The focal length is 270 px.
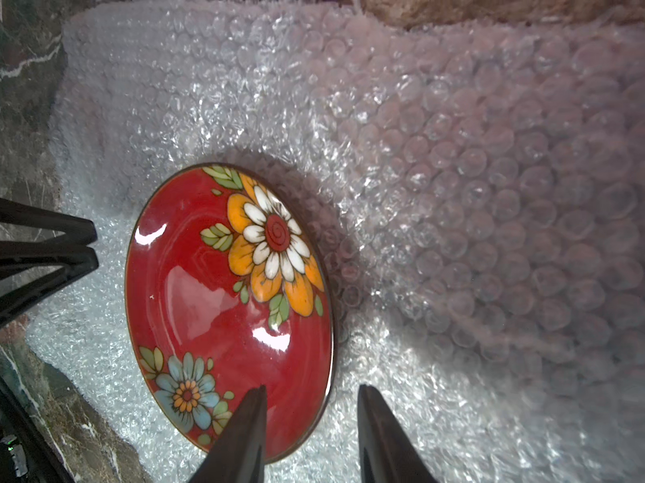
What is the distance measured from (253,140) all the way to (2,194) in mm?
388

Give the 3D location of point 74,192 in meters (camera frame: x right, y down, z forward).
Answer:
(-0.231, -0.043, 0.240)

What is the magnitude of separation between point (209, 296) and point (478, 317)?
0.469 feet

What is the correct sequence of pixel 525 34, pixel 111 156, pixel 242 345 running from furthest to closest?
1. pixel 111 156
2. pixel 242 345
3. pixel 525 34

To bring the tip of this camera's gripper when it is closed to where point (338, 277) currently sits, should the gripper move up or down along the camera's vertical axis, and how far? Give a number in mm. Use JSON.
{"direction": "up", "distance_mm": 36}

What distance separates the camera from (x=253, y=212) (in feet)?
0.474

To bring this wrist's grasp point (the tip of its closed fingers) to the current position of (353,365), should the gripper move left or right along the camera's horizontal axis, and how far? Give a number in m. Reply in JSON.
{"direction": "right", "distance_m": 0.020}

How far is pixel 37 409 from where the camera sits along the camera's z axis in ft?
1.027

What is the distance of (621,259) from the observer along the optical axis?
9.6 cm

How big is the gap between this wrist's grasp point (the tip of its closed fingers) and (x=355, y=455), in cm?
7.2

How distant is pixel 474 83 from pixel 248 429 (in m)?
0.137

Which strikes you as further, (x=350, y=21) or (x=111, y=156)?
(x=111, y=156)

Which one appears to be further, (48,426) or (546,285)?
(48,426)

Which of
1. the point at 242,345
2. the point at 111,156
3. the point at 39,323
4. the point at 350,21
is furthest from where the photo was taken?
the point at 39,323

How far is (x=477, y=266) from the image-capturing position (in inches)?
4.46

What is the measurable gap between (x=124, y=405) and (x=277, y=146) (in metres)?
0.251

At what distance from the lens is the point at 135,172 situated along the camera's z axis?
7.92 inches

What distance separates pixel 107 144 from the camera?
0.703ft

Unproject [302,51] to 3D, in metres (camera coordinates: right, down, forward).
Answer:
(-0.010, -0.090, 0.140)

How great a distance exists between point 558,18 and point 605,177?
5.4cm

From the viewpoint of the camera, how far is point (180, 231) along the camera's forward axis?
0.166 meters

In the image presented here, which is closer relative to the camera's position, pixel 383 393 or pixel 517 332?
pixel 517 332

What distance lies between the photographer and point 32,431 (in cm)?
32.7

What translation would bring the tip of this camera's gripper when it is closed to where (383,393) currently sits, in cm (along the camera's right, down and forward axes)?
(3.4, 1.6, 3.8)

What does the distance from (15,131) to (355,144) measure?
1.311 ft

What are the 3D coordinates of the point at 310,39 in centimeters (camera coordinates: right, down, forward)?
(-0.6, -9.4, 13.8)

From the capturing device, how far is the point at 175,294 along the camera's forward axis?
0.174m
